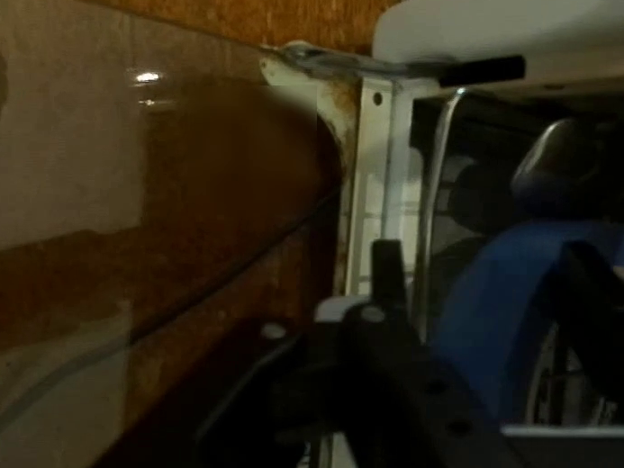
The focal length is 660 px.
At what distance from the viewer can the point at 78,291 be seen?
197 mm

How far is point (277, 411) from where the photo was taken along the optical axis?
4.56 inches

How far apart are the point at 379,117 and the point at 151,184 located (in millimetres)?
74

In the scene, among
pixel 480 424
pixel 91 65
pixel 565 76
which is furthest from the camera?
pixel 91 65

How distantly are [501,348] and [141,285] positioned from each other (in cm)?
10.9

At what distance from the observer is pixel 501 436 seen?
86mm

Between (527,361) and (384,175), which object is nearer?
(527,361)

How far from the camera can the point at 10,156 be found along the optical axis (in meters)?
0.184

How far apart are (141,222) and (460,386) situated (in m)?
0.135

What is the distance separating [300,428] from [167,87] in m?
0.126

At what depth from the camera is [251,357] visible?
0.111m

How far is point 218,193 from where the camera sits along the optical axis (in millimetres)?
220

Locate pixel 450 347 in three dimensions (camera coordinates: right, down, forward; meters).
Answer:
(0.039, 0.032, 0.185)

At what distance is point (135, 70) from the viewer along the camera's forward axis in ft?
0.660

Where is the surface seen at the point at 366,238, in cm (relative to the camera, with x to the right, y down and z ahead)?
(1.8, 0.2, 21.4)

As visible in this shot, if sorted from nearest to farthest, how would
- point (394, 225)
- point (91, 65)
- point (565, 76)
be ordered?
point (565, 76), point (91, 65), point (394, 225)

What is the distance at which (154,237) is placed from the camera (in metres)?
0.209

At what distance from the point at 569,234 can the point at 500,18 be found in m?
0.064

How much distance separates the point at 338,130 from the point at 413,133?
0.025 metres

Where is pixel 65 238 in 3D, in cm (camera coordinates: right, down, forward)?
(-7.0, 0.1, 19.4)

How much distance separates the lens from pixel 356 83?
0.207 metres

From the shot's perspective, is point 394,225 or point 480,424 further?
point 394,225

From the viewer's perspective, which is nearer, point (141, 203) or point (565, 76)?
point (565, 76)
